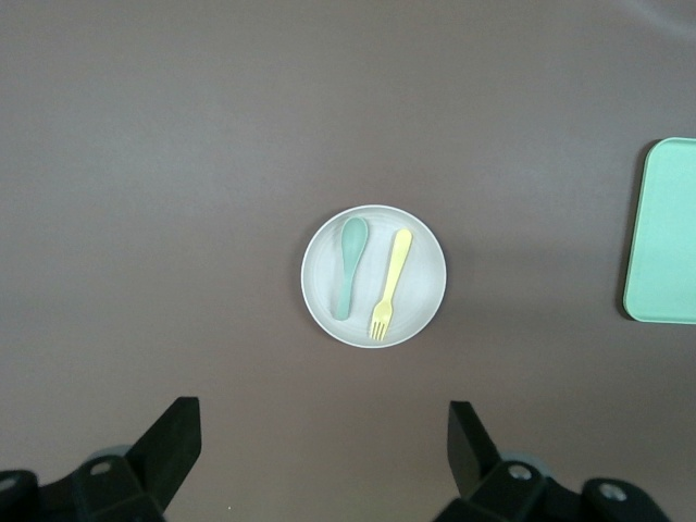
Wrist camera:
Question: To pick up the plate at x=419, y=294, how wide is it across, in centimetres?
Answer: 20.0

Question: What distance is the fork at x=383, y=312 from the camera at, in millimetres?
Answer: 601

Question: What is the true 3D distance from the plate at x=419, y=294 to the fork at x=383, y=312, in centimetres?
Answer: 5.8

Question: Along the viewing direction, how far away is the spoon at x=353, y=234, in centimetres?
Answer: 57.8

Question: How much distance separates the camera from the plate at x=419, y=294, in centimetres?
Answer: 60.2

